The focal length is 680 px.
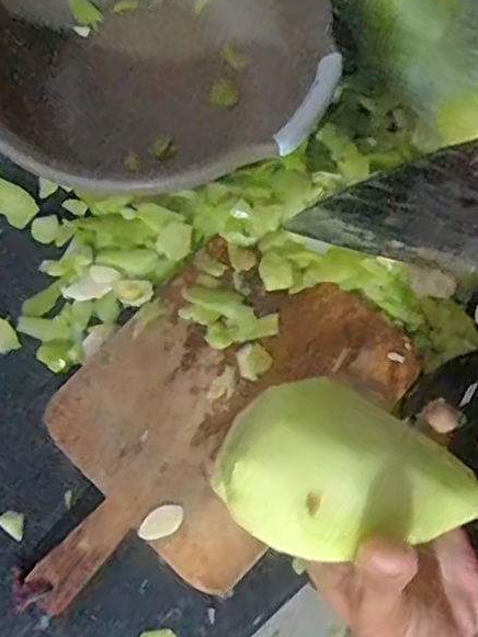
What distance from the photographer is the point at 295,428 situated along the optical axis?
26.9 centimetres

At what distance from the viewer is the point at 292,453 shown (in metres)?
0.268

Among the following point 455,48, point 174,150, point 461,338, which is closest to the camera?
point 455,48

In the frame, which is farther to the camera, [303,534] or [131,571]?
[131,571]

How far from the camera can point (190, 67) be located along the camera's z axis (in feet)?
2.412

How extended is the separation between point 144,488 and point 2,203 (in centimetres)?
33.2

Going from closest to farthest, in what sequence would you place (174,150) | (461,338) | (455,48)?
(455,48) → (461,338) → (174,150)

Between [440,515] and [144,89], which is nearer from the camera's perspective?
[440,515]

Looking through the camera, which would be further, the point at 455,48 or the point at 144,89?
the point at 144,89

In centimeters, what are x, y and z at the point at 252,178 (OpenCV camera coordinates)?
(1.4, -14.1, 67.4)

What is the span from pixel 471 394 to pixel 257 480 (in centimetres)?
28.1

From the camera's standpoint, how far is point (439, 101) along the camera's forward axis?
59.9cm

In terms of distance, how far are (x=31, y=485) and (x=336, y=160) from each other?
1.385 feet

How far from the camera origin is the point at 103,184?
1.901ft

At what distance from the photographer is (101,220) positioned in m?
0.701

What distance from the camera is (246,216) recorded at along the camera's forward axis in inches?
26.01

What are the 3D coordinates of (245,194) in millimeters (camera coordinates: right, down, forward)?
(6, -124, 670)

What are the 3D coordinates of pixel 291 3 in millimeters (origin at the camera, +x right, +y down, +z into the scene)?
(52, -316, 664)

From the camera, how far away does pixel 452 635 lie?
31.0 cm

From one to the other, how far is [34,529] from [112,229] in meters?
0.294

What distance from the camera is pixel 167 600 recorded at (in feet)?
1.989

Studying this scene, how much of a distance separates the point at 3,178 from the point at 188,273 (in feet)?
0.758

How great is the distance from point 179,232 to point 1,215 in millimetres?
190
